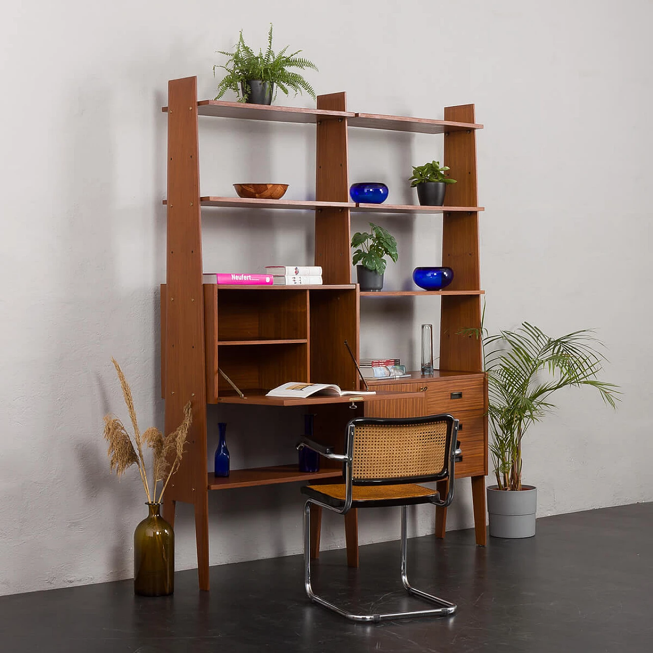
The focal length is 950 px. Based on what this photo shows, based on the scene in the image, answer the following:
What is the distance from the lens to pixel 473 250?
5508mm

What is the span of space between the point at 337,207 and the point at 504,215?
5.00 feet

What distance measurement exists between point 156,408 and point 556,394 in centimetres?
285

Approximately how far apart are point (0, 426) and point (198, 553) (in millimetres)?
1101

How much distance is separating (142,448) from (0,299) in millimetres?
1035

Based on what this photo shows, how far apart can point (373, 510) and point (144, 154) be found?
241 centimetres

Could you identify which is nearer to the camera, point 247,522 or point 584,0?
point 247,522

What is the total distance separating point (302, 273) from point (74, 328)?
3.77ft

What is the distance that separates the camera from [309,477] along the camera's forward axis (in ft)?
15.6

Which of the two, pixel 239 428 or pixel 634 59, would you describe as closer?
pixel 239 428

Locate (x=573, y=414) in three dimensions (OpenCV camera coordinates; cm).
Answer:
(168, 60, 648)

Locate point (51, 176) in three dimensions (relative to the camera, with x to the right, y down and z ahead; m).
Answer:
(-1.32, -0.72, 4.57)

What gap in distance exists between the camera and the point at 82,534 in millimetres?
4668

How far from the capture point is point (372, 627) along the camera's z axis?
13.1ft

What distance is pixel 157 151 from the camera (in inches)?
191

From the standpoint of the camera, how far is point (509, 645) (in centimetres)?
374

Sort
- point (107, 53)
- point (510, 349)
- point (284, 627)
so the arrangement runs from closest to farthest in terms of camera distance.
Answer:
point (284, 627) < point (107, 53) < point (510, 349)

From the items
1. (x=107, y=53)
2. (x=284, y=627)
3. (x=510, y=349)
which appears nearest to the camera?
(x=284, y=627)

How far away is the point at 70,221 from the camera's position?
4.63 metres

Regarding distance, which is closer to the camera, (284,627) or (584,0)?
(284,627)

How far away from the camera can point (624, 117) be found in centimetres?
670

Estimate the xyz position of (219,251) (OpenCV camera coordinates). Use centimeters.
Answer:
(-57, -39, 503)

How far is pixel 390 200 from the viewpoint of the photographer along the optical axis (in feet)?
18.5
